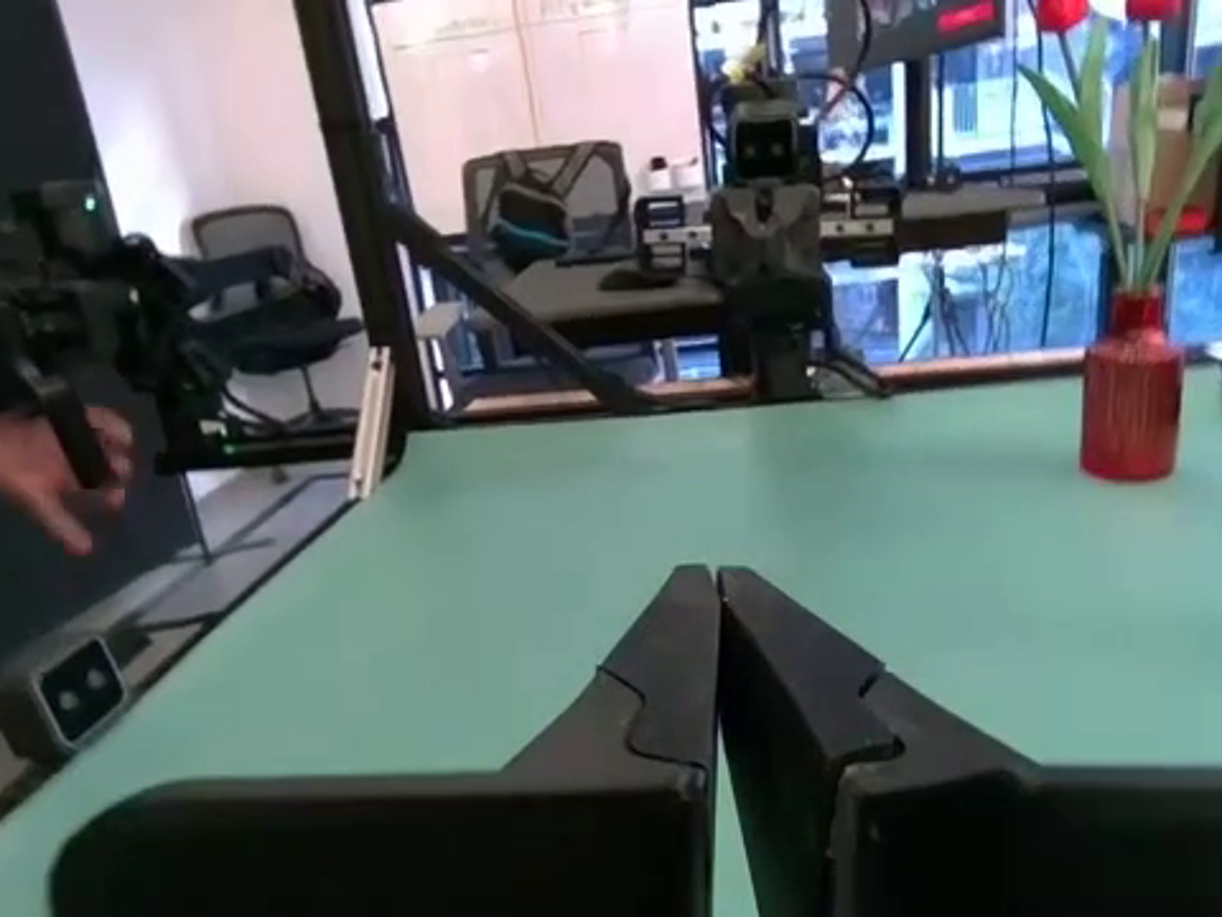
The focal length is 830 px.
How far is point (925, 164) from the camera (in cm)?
145.1
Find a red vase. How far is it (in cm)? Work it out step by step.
Position in the image: (1134, 360)
Edge pixels: (1127, 480), (1138, 295)
Apparent span = sqrt((1138 - 1127)^2 + (480 - 295)^2) = 185 px
Actual span ≈ 12.3 cm
Depth = focal length * actual span / apparent span = 830 * 12.3 / 185 = 55.2 cm
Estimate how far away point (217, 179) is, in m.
3.597
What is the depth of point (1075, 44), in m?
0.543
